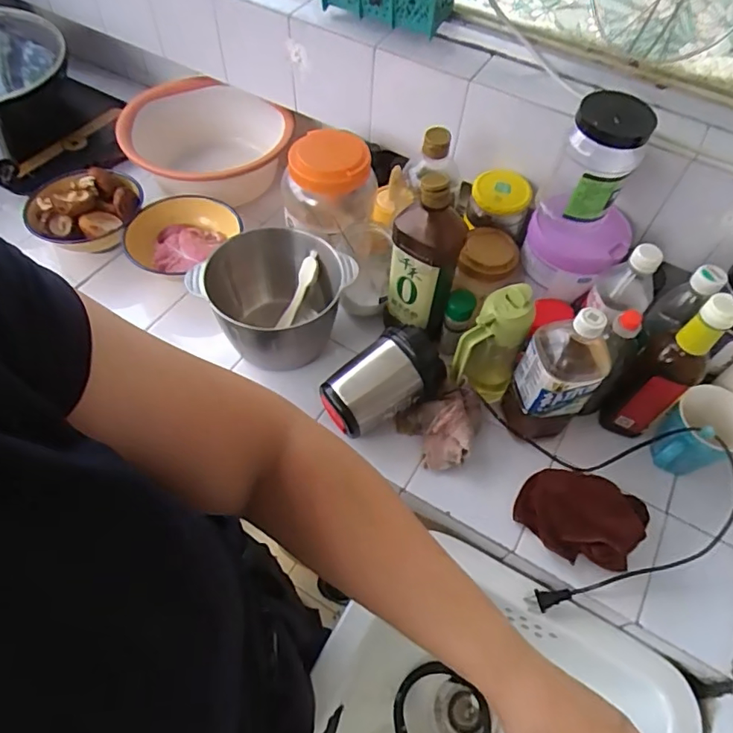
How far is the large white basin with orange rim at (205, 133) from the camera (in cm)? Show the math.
Edges: (121, 112), (278, 175)
Actual size ≈ 30.8 cm
Size in the image = √((278 - 121)² + (175 - 112)²) = 169 px
Focal length ≈ 520 px
Depth = focal length × actual size / size in the image = 520 × 30.8 / 169 = 94.8 cm
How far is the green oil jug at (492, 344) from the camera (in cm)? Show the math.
Edges: (525, 283), (482, 399)
Actual size ≈ 16.0 cm
Size in the image = √((525 - 482)² + (399 - 283)²) = 124 px
Depth = focal length × actual size / size in the image = 520 × 16.0 / 124 = 67.1 cm
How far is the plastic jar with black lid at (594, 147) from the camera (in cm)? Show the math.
Edges: (628, 93), (573, 219)
Actual size ≈ 16.9 cm
Size in the image = √((628 - 573)² + (219 - 93)²) = 137 px
Depth = focal length × actual size / size in the image = 520 × 16.9 / 137 = 64.1 cm
